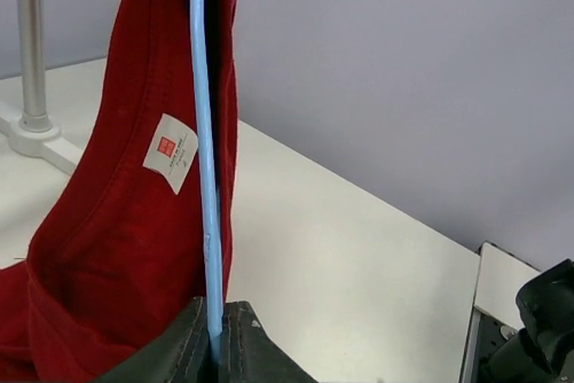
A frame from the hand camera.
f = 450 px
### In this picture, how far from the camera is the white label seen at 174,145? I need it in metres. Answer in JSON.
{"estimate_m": 0.179}

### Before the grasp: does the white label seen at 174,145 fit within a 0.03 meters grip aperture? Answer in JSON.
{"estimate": true}

